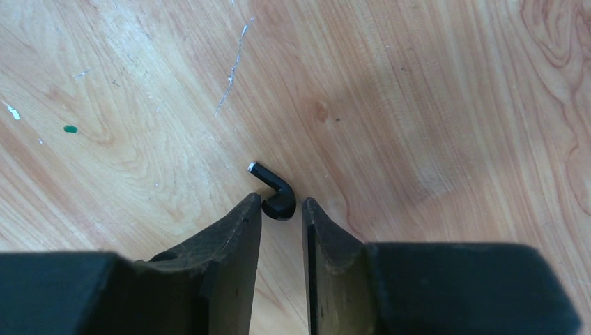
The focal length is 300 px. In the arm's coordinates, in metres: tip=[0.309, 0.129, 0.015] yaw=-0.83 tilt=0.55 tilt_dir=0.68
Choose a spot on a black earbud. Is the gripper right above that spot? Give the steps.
Black earbud: at (277, 206)
Where the gripper would land: (280, 202)
Gap right in the image ≈ -0.001 m
Gap up in the image ≈ -0.001 m
Image right, in the arm's axes = (cos(yaw), sin(yaw)) = (cos(-0.83), sin(-0.83)) = (0.675, -0.738)
Image up, in the arm's axes = (-sin(yaw), cos(yaw)) = (0.738, 0.675)
Move = gap right * image right + gap up * image up = -0.001 * (0.675, -0.738) + (-0.001) * (0.738, 0.675) = (-0.001, 0.000) m
New position = tip + move = (0.309, 0.129) + (-0.001, 0.000) = (0.308, 0.129) m
Length of the move = sqrt((-0.001)^2 + 0.000^2) = 0.001 m
Lined up (within 0.02 m)? 0.001 < 0.02, so yes
